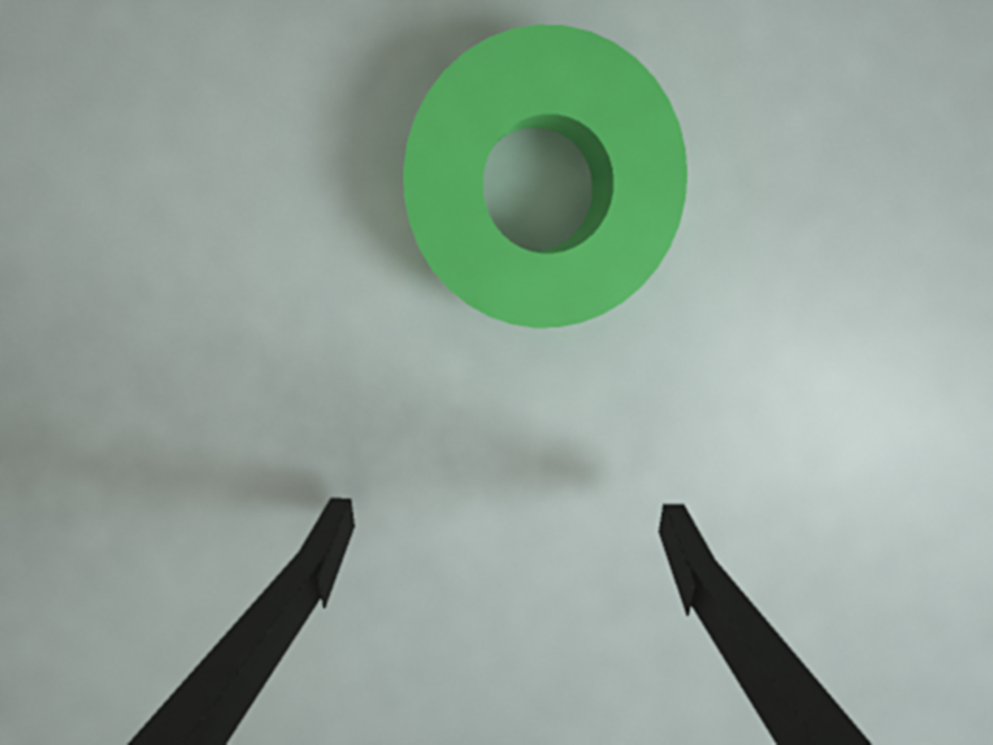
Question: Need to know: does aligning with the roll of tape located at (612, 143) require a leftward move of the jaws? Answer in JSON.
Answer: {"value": false}

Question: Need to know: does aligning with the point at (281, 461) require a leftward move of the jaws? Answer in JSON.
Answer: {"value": true}

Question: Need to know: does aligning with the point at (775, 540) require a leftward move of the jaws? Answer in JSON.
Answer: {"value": false}

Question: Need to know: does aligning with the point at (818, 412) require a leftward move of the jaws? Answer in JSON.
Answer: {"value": false}

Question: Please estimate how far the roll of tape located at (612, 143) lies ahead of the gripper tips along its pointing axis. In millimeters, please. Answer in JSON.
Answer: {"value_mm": 18}

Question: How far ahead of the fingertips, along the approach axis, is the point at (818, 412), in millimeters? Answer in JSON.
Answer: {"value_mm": 32}

